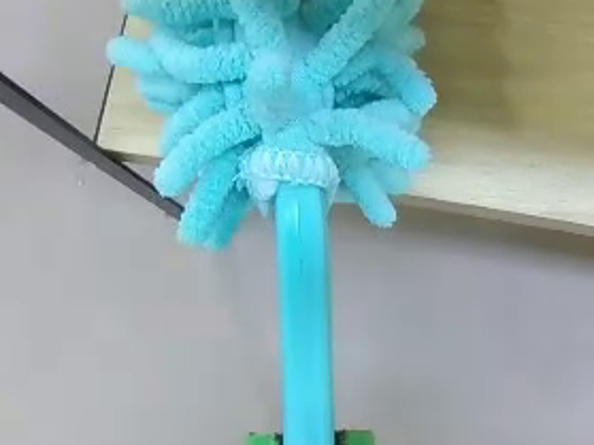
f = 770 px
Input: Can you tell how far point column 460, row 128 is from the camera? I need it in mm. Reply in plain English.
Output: The depth of point column 460, row 128 is 226 millimetres.
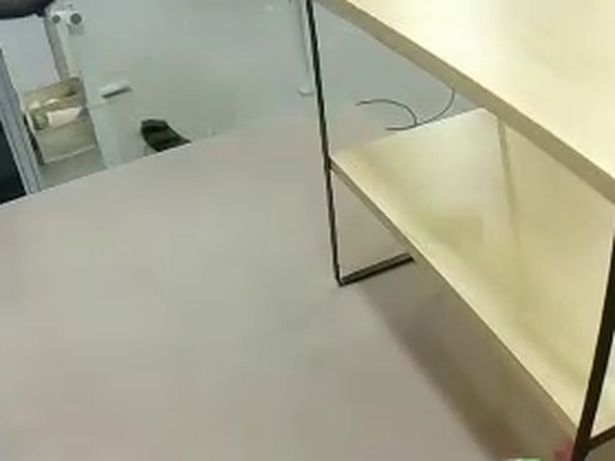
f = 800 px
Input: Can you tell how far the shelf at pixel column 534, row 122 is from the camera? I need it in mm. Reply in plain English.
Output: The depth of the shelf at pixel column 534, row 122 is 430 millimetres.
